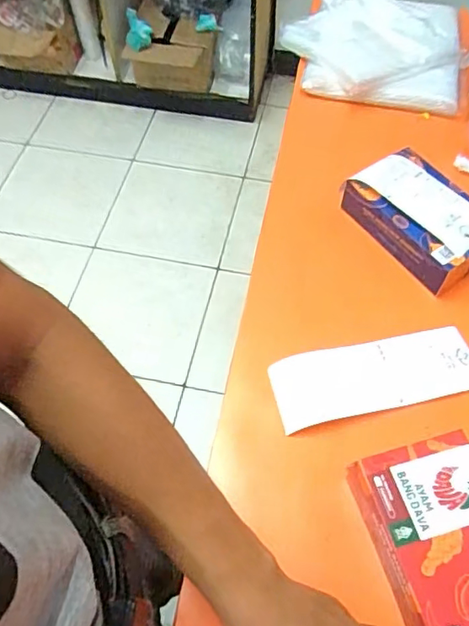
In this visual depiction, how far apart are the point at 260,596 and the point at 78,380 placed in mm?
185

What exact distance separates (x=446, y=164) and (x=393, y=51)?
0.218 meters

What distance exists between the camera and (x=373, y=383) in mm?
585

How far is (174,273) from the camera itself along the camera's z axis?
1.637 metres

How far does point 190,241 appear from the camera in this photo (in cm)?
162.1

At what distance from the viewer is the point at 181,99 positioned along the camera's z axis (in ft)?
6.024

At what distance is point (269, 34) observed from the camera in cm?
195.3

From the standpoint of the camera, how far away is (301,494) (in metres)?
0.530

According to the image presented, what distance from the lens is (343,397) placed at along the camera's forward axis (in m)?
0.573

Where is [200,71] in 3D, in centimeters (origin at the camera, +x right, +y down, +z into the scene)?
(-10.8, -77.8, 174.1)

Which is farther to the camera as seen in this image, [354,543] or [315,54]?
[315,54]

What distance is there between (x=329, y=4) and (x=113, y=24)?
105.0 centimetres

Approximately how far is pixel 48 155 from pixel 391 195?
151.1cm

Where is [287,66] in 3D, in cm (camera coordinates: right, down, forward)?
(18.3, -85.1, 186.1)

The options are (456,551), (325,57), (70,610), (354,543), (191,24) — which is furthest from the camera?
(191,24)

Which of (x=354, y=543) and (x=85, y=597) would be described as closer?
(x=85, y=597)

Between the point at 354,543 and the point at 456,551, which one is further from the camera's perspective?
the point at 354,543

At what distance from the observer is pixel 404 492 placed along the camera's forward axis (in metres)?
0.481

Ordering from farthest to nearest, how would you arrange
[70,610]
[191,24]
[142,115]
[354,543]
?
[142,115] > [191,24] > [354,543] > [70,610]

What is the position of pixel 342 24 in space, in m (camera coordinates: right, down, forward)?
(0.175, -0.468, 0.876)

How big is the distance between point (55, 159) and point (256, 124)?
69.4 cm

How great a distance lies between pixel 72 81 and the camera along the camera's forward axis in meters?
1.928

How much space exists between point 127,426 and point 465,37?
0.807 meters
